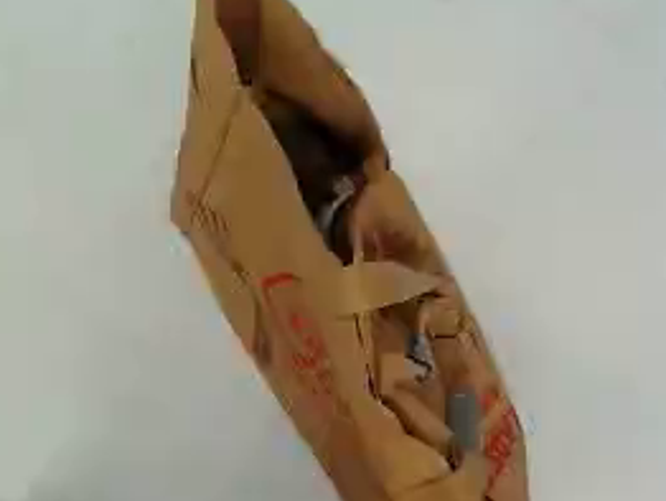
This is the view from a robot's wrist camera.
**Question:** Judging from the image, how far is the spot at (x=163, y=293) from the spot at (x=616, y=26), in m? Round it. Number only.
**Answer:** 0.43

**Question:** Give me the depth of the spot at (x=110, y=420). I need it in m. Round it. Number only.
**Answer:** 0.60

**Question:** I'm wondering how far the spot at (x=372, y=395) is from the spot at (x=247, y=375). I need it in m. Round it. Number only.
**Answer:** 0.33

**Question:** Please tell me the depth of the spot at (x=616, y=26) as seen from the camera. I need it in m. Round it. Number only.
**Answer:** 0.51

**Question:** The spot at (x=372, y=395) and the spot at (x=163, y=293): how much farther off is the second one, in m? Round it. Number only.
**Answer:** 0.32

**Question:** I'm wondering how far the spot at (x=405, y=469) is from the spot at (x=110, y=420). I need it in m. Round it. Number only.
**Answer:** 0.42

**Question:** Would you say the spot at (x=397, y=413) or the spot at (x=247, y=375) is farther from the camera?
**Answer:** spot at (x=247, y=375)

